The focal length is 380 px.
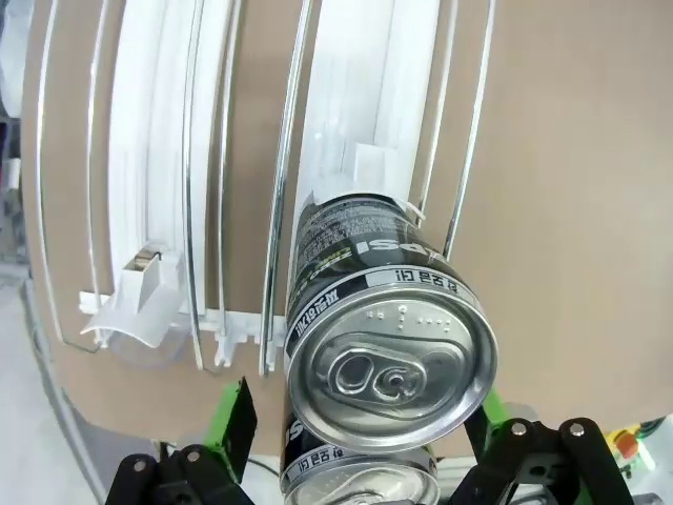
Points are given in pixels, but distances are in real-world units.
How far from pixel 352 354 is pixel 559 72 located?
232 mm

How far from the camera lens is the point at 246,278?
0.236 metres

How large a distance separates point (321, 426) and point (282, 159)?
15.5 centimetres

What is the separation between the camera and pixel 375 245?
0.335 ft

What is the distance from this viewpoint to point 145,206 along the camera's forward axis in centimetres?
20.9

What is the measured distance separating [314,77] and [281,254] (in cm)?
10.6

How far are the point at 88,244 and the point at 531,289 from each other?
12.39 inches

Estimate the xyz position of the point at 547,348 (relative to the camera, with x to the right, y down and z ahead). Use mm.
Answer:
(174, 75, 279)

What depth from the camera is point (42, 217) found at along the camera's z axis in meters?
0.211

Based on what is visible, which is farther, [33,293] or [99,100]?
[33,293]

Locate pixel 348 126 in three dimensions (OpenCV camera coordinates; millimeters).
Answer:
(6, -73, 203)

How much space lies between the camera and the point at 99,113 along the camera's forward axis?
190 millimetres

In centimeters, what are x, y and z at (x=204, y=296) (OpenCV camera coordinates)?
(-8.5, 2.4, 23.4)

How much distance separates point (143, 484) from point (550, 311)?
0.286 meters

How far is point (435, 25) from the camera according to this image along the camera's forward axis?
0.610ft

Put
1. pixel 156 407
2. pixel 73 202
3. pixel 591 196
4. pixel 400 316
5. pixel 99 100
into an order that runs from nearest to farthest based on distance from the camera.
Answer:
pixel 400 316 → pixel 99 100 → pixel 73 202 → pixel 591 196 → pixel 156 407

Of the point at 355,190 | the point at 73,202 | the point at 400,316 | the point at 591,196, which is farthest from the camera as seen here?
the point at 591,196

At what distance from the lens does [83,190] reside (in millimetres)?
207

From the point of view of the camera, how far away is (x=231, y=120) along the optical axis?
20.0 cm

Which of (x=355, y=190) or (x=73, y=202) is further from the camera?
(x=73, y=202)

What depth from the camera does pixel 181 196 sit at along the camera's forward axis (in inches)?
8.23

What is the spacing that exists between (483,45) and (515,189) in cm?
9.5
